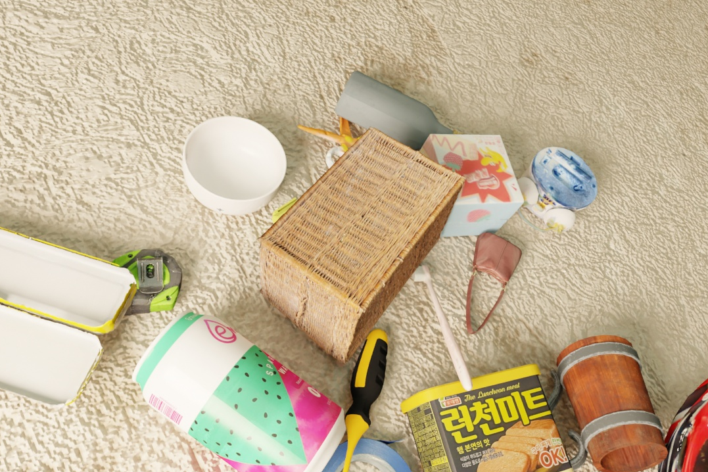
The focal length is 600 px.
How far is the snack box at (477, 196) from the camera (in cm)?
69.1
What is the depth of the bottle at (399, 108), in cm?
73.0
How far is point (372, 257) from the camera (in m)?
0.53
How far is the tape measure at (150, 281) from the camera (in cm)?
55.5
